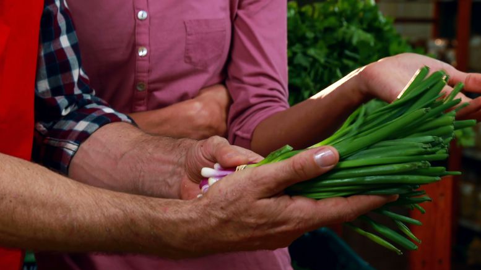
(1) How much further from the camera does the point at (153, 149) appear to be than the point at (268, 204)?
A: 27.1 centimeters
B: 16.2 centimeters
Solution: B
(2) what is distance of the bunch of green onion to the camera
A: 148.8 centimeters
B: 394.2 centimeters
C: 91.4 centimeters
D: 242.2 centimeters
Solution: C
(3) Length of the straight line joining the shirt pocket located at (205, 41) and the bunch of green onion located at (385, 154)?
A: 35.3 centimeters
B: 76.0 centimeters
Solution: A
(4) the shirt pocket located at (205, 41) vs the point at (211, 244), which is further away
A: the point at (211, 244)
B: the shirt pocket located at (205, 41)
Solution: B
